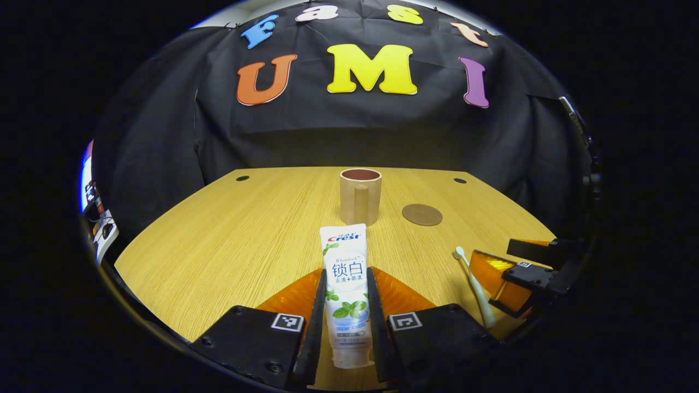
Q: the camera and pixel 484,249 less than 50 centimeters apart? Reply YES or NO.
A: YES
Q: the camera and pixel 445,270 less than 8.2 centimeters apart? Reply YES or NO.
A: NO
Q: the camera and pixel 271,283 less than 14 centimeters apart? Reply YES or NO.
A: NO
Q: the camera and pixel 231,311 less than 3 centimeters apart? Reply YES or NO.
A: NO
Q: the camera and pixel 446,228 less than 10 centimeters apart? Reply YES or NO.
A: NO
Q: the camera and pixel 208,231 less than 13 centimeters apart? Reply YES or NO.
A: NO
